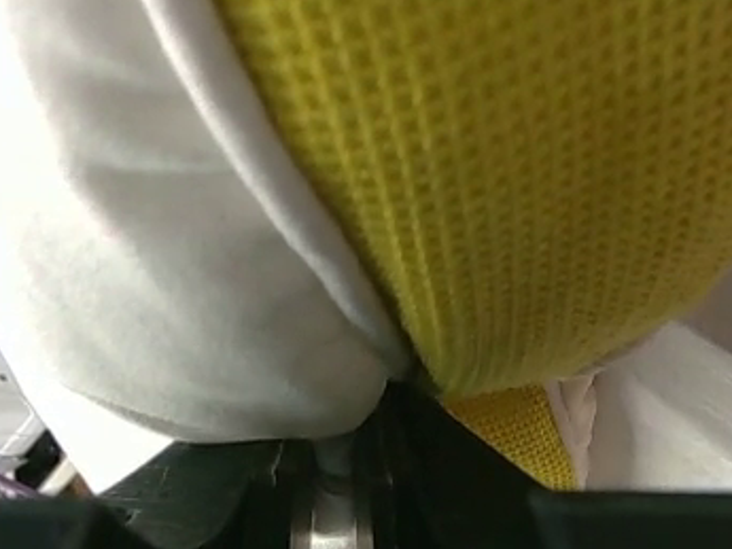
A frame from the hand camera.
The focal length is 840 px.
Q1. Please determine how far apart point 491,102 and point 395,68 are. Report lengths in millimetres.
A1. 10 mm.

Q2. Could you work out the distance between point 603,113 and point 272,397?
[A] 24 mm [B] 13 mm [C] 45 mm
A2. C

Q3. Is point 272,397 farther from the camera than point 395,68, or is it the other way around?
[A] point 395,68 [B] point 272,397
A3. B

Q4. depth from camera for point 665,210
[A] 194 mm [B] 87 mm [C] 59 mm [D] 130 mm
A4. B

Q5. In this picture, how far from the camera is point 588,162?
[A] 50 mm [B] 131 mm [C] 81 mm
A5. C

